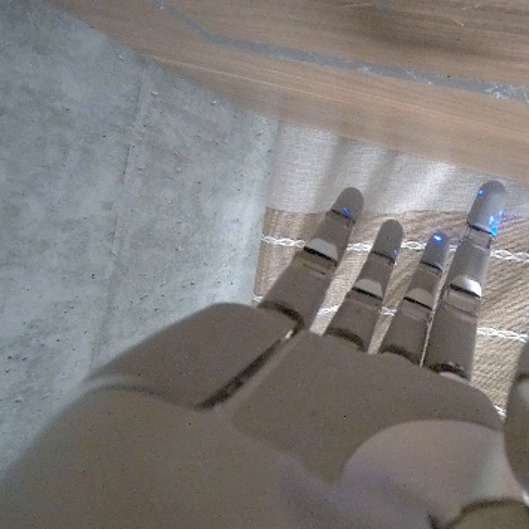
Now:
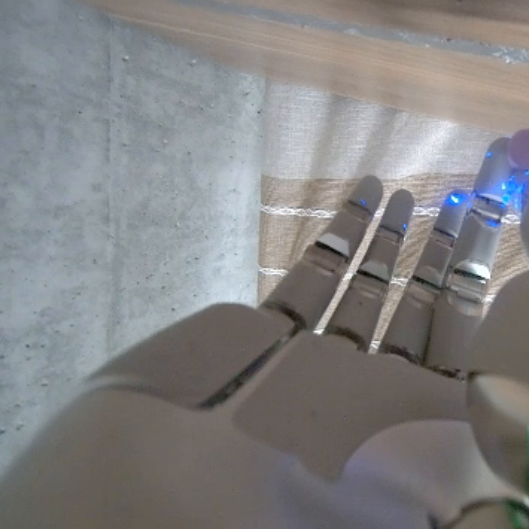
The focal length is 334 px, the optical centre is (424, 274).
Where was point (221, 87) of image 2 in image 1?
[236, 126]
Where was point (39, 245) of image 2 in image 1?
[42, 255]
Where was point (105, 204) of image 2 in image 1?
[112, 222]
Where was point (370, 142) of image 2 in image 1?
[371, 180]
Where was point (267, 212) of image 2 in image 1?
[268, 242]
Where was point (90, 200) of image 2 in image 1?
[99, 217]
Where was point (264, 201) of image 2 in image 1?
[265, 232]
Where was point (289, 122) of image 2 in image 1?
[297, 160]
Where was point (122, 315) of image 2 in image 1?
[111, 334]
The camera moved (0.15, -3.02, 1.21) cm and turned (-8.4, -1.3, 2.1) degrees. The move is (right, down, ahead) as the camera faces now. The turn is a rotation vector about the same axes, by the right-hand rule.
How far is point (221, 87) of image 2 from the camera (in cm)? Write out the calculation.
In image 1: (236, 126)
Lens distortion: small, but non-square pixels can throw off triangulation
Estimated depth ≈ 50.8 cm
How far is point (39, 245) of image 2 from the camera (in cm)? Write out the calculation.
In image 1: (42, 255)
Lens distortion: small
With the camera's turn undone = (42, 255) rotated by (8.4, 1.3, -2.1) degrees = (52, 220)
Parallax in y = 220 - 245 = -25 px
Pixels from centre = 220 - 274 = -54 px
Depth = (focal length * move down - pixels from centre * move ahead) / parallax = (334 * (-3.02) - (-54) * 1.21) / (-25) = (-1008.68 - (-65.34)) / (-25) = -943.34 / (-25) = 37.7 cm
